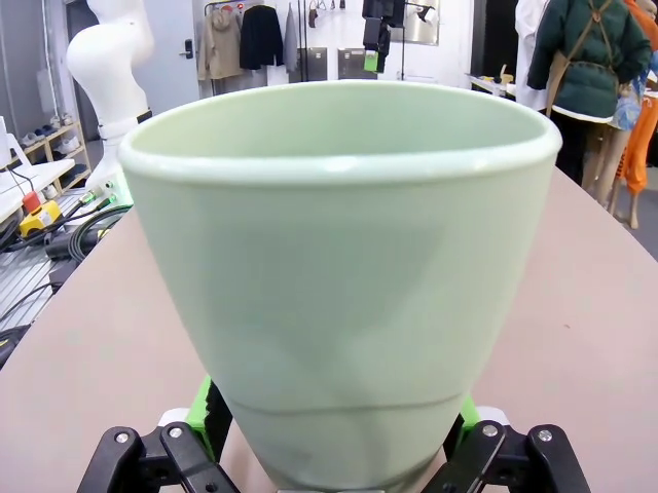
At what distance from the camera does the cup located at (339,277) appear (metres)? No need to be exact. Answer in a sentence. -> The depth of the cup located at (339,277) is 0.05m.
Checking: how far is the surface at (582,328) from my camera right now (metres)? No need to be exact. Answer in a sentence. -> From the lens, the surface at (582,328) is about 0.23m away.
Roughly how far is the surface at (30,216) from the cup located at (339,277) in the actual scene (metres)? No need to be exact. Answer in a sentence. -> The vector from the surface at (30,216) to the cup located at (339,277) has a length of 0.84m.
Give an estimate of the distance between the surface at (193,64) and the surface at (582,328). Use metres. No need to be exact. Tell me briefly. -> Straight-line distance, the surface at (193,64) to the surface at (582,328): 3.89m.
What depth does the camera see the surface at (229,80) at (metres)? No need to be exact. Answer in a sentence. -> The estimated depth of the surface at (229,80) from the camera is 3.44m.
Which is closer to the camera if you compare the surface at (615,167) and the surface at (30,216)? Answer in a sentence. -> Comparing the surface at (615,167) with the surface at (30,216), the nearer to the camera is the surface at (30,216).
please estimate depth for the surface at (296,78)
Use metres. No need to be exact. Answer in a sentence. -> Looking through the camera, the surface at (296,78) is about 3.35m away.
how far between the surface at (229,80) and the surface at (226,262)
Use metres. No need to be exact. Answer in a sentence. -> The 3D distance between the surface at (229,80) and the surface at (226,262) comes to 4.01m.
